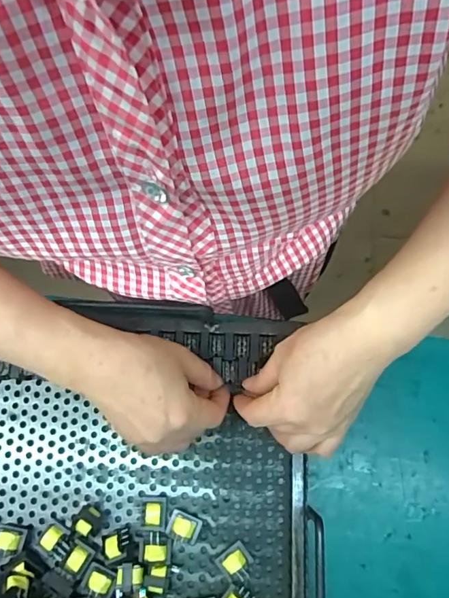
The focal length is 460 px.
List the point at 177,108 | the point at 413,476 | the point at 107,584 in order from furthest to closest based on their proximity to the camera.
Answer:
the point at 413,476 > the point at 107,584 > the point at 177,108

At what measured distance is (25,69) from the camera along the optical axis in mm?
155

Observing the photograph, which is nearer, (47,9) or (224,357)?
(47,9)

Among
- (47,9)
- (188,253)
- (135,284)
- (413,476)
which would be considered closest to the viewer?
(47,9)

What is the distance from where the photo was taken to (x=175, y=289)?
0.914 feet

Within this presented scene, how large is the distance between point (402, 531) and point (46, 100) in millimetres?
375

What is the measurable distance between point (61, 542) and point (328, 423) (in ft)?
0.721

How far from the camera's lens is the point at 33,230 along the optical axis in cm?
21.7

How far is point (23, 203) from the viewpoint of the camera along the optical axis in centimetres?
20.1

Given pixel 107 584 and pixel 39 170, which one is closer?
pixel 39 170

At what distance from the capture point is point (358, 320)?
28.3 centimetres

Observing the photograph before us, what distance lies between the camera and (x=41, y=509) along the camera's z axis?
14.09 inches

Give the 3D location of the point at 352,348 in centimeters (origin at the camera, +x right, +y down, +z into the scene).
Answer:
(7.9, 3.1, 28.4)

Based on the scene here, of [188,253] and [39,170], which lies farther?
[188,253]

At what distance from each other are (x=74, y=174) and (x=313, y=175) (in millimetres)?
97

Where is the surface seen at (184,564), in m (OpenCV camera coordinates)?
(-0.031, 0.207, 0.345)

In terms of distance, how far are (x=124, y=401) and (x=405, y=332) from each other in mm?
183

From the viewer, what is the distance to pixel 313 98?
0.169 meters

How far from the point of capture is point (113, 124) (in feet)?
0.569

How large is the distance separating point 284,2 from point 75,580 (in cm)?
37.7

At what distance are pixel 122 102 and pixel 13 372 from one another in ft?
0.954

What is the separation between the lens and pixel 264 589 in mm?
339

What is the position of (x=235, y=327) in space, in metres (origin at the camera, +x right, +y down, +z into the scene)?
(0.009, 0.025, 0.392)
